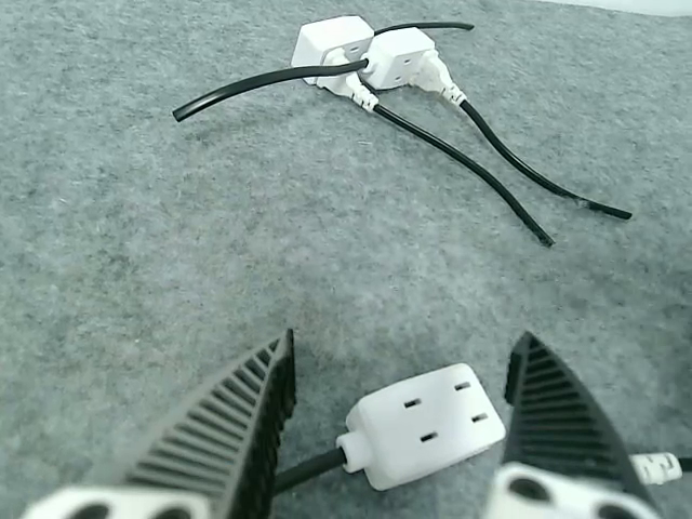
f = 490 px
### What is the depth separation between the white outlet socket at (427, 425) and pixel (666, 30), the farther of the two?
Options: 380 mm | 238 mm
380 mm

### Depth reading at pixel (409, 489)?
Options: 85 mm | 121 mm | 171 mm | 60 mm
171 mm

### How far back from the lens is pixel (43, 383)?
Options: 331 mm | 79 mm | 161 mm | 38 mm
161 mm

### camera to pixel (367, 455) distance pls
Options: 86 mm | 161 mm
161 mm

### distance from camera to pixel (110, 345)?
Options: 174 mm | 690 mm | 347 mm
174 mm

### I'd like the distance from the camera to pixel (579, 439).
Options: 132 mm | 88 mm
88 mm

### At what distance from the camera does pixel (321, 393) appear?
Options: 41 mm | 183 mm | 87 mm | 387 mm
183 mm

